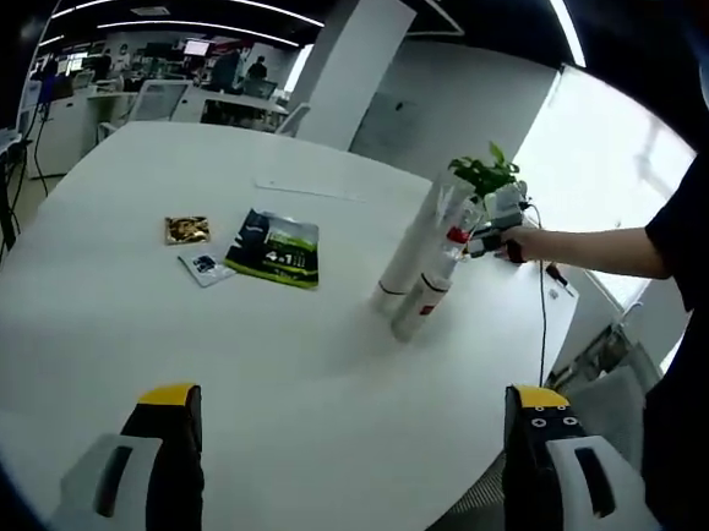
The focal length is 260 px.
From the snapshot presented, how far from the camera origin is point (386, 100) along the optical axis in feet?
10.809

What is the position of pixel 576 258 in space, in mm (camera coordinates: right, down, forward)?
(380, -15, 324)

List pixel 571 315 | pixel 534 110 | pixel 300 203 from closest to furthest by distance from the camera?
1. pixel 300 203
2. pixel 571 315
3. pixel 534 110

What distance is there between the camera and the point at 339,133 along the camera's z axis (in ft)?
9.491

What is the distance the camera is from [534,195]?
200.2 cm

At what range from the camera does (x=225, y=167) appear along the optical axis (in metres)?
0.500

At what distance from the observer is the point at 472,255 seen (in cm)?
45.5

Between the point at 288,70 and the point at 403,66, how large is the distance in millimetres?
3156

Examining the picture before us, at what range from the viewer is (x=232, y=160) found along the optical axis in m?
0.541

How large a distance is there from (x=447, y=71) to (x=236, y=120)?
285.4 centimetres

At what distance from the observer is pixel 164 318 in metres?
0.189

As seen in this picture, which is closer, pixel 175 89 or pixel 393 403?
pixel 393 403

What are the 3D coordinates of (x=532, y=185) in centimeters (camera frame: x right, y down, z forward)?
(172.2, -79.4, 200.5)

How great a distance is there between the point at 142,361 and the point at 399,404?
23.7 centimetres

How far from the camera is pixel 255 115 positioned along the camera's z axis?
281.1 cm

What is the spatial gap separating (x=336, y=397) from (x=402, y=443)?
0.075m

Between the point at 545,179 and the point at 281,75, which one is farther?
the point at 281,75

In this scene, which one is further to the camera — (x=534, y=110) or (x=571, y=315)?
(x=534, y=110)

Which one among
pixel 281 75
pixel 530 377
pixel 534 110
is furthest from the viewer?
pixel 281 75

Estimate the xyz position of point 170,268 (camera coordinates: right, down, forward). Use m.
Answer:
(-0.203, 0.002, 0.234)

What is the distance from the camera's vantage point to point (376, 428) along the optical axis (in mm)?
193

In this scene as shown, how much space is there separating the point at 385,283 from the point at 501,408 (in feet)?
0.753

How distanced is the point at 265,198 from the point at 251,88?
3.796 meters
